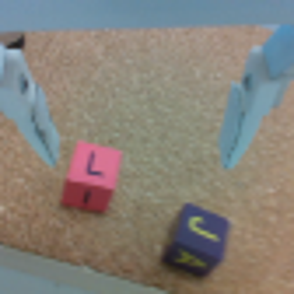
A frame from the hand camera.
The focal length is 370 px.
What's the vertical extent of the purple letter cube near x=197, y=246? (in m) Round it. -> ~0.03 m
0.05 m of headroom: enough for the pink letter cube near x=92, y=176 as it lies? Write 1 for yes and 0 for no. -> 1
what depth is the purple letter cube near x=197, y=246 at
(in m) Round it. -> ~0.25 m
